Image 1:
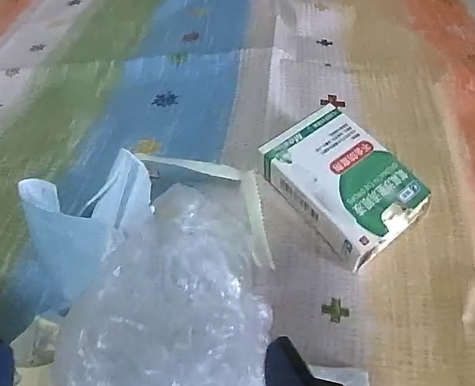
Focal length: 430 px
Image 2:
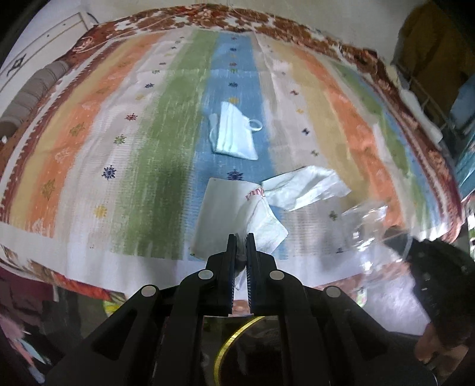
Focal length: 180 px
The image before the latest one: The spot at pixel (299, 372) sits 9.5 cm from the camera.
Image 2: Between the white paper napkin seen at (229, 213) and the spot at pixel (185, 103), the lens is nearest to the white paper napkin seen at (229, 213).
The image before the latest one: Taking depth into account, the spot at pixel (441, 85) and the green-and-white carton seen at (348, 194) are 19.6 cm apart.
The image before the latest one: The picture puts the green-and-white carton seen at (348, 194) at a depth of 25.4 cm.
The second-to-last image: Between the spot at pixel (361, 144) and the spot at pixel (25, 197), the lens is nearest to the spot at pixel (25, 197).
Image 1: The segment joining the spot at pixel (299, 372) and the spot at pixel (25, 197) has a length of 15.0 cm.
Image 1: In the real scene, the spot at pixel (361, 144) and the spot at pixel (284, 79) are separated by 11.4 cm, point to point.
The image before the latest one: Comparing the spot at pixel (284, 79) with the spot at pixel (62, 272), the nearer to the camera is the spot at pixel (62, 272).
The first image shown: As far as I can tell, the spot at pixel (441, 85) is 36.1 cm from the camera.
